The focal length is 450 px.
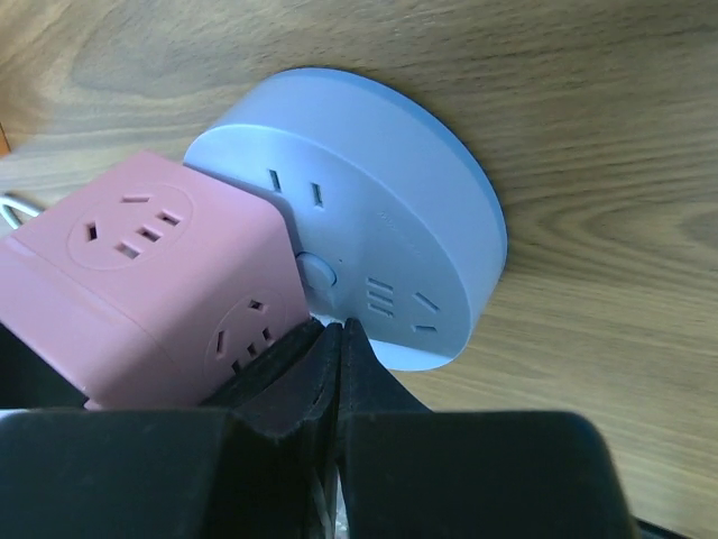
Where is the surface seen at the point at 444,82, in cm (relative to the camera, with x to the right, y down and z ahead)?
(1.9, -4.4, 10.2)

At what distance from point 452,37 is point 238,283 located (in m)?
0.076

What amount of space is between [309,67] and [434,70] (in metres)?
0.035

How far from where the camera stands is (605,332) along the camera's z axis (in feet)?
0.425

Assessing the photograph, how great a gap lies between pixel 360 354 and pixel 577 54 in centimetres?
7.9

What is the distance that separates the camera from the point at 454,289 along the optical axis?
0.111m

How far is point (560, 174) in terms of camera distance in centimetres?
10.3

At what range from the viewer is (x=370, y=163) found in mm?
101

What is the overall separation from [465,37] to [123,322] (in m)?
0.096

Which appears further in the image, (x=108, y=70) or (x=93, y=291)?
(x=108, y=70)

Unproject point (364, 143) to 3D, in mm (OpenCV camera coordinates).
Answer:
(1, -30, 104)

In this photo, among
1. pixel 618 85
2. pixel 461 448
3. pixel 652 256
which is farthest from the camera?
pixel 652 256

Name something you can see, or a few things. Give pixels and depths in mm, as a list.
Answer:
- pink cube (146, 281): 104 mm
- socket (381, 225): 109 mm

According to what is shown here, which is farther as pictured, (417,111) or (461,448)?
(417,111)

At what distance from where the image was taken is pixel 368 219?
0.110m

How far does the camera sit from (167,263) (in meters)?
0.108

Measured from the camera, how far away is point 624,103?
0.284ft

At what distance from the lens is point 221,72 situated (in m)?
0.132
